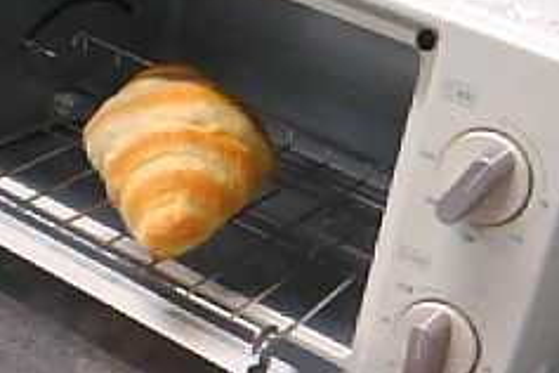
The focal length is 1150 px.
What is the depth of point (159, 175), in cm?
48.4
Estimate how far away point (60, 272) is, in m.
0.535
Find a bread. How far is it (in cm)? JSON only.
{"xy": [182, 154], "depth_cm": 49.0}
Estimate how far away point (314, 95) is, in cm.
70.6
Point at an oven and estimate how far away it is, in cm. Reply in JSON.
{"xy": [475, 79], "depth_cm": 41.4}
